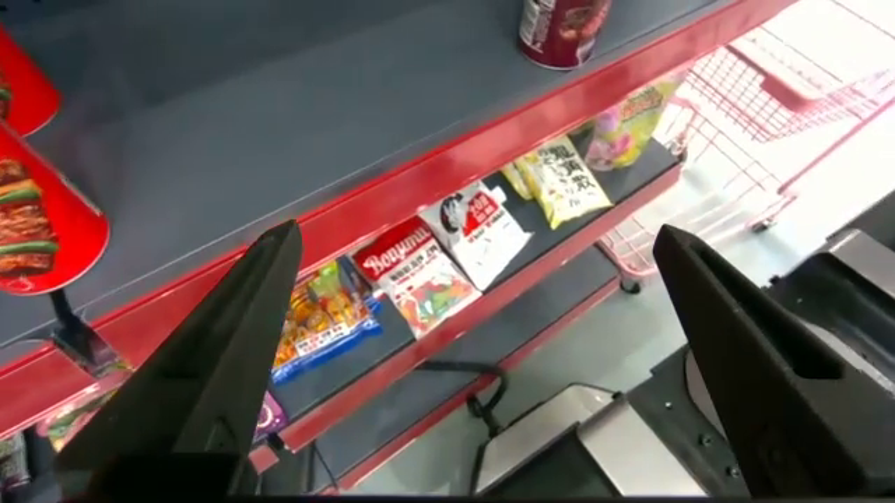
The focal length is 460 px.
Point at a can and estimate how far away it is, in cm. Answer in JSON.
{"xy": [561, 25], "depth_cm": 35.3}
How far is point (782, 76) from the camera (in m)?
0.724
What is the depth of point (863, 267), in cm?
40.4
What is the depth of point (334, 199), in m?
0.305
